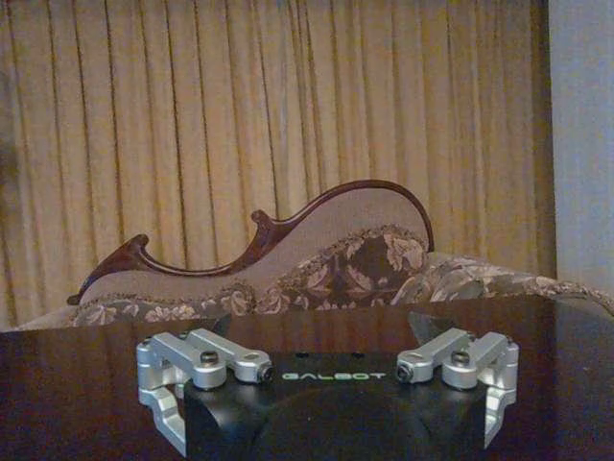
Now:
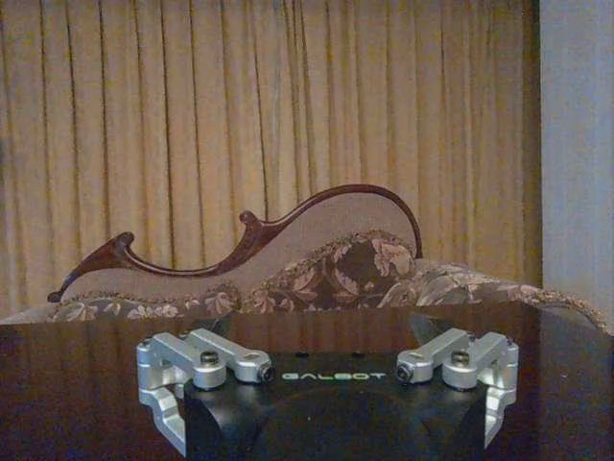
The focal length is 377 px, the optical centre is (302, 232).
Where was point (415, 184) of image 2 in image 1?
[425, 178]
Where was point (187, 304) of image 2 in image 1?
[203, 304]
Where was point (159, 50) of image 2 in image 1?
[166, 53]
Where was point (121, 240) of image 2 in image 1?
[136, 242]
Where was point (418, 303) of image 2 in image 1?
[433, 297]
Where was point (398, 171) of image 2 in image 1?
[407, 165]
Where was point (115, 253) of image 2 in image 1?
[130, 255]
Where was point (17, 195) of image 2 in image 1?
[33, 201]
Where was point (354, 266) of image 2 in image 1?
[367, 262]
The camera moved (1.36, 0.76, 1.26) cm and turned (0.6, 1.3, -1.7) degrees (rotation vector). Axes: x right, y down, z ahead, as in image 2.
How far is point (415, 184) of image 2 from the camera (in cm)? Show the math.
Match in image 1: (425, 178)
Lens distortion: small
Without the rotation = (425, 178) rotated by (-0.6, -1.3, 1.7) degrees = (417, 186)
Disparity in x = 417 − 415 = 2 px, too small to triangulate
Depth ≈ 231.2 cm
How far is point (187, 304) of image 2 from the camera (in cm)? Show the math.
Match in image 1: (203, 304)
Lens distortion: small
Without the rotation = (203, 304) rotated by (-0.6, -1.3, 1.7) degrees = (191, 305)
Disparity in x = 191 − 187 = 4 px, too small to triangulate
Depth ≈ 149.1 cm
